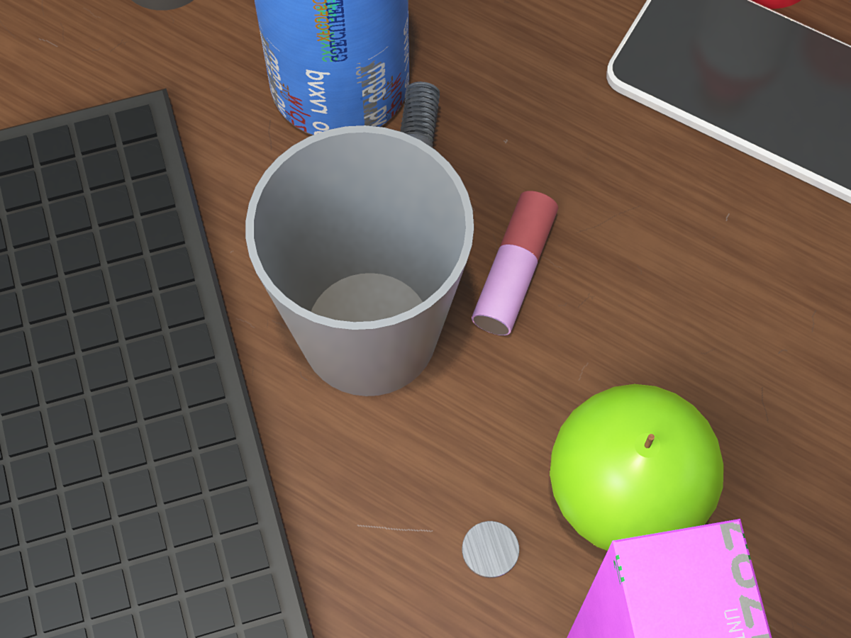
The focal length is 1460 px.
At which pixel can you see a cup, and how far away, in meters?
(362, 252), 0.637 meters

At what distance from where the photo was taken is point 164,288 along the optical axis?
638 millimetres

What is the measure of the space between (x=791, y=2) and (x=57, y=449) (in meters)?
0.41

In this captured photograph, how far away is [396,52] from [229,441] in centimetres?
18.4

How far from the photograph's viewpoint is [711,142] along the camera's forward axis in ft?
2.24

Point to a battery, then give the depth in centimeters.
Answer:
[515, 263], 63.9 centimeters

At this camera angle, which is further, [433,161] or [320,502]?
[320,502]

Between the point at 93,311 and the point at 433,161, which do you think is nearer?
the point at 433,161

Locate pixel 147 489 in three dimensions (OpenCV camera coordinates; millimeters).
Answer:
(-114, 70, 600)

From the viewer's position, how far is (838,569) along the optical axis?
0.60 metres

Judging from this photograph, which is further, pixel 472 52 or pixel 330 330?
pixel 472 52

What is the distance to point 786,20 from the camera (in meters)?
0.70

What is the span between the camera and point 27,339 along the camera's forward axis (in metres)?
0.63

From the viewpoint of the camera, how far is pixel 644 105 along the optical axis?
0.69 meters

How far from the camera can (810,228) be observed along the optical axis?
0.67 m

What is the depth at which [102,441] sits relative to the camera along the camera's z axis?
1.994 feet

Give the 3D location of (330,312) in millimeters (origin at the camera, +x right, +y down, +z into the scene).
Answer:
(-42, -3, 645)

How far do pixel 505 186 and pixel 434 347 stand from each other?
9.5 cm

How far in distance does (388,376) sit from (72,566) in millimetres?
149
